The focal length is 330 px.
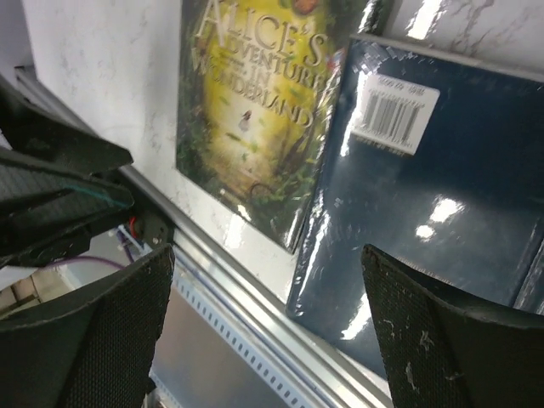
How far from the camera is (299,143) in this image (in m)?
0.224

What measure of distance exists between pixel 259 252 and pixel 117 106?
240 millimetres

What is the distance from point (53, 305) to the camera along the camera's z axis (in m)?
0.083

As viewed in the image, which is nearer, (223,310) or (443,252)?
(443,252)

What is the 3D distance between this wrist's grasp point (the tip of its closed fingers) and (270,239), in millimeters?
131

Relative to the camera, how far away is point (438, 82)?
0.482ft

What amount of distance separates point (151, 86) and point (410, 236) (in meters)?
0.278

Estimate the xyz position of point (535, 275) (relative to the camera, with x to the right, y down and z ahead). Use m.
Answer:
(0.118, 0.031, 0.146)

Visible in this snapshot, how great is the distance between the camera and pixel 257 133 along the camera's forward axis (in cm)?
24.4

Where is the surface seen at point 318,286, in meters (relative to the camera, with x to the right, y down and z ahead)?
(0.036, 0.061, 0.250)

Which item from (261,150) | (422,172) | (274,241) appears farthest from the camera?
(274,241)

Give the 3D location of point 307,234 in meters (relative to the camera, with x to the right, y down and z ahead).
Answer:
(0.026, 0.021, 0.235)

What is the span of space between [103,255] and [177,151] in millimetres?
389

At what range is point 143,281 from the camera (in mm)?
112

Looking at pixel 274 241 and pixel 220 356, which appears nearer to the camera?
pixel 274 241

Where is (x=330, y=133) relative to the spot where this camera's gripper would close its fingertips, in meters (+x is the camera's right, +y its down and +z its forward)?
(0.036, -0.062, 0.040)

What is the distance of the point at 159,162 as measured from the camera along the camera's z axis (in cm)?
37.4

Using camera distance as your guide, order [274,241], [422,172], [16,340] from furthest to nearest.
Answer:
[274,241] > [422,172] > [16,340]

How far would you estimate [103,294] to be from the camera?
9.0 cm

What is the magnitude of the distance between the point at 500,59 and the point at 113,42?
13.56 inches

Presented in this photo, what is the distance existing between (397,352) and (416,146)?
3.96 inches

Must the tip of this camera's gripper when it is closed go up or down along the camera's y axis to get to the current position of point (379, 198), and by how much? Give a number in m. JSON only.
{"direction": "up", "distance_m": 0.024}

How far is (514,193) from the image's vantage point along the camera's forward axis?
147mm

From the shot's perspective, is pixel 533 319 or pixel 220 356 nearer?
pixel 533 319

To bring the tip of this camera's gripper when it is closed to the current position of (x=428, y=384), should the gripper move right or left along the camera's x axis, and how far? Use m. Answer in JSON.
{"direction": "right", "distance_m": 0.043}

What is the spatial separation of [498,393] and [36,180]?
0.731 ft

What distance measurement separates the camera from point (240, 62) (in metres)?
0.229
